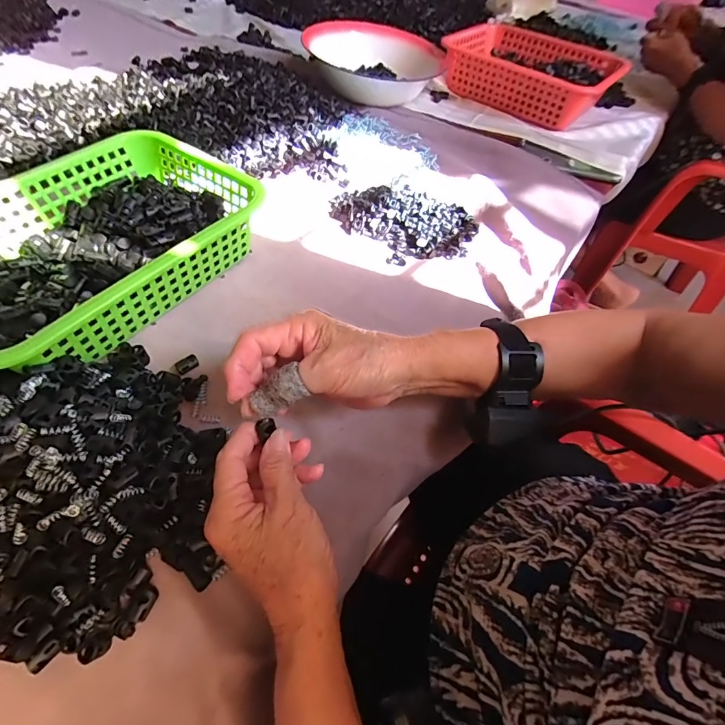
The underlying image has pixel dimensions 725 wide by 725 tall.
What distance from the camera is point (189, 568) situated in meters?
0.273

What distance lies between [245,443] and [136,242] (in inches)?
10.44

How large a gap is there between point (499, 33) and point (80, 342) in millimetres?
1061

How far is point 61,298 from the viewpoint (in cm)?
37.3

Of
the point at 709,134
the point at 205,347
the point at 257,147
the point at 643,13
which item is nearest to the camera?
the point at 205,347

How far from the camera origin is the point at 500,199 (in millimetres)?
543

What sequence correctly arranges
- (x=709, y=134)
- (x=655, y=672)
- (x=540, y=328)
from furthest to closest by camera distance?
(x=709, y=134), (x=540, y=328), (x=655, y=672)

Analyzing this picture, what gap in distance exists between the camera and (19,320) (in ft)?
1.093

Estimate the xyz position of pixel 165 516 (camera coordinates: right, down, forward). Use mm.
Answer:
(-138, 107, 281)

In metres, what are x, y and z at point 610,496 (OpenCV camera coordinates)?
(0.197, 0.106, 0.320)

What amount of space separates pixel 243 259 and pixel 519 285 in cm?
32.3

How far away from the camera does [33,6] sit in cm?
102.7

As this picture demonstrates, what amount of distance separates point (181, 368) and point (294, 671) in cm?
25.6

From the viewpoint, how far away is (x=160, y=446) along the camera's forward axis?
0.994 ft

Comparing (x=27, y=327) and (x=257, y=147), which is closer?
(x=27, y=327)

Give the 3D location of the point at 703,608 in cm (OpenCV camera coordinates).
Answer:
(16.5, 11.9, 19.5)

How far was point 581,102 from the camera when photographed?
0.702 meters

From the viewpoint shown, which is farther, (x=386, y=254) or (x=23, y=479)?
(x=386, y=254)

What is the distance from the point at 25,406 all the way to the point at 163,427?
0.293ft

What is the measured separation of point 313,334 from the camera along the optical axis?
0.911 feet

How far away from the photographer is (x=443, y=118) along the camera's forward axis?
75.4 cm

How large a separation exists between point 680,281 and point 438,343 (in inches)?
60.67

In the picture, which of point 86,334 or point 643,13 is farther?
point 643,13
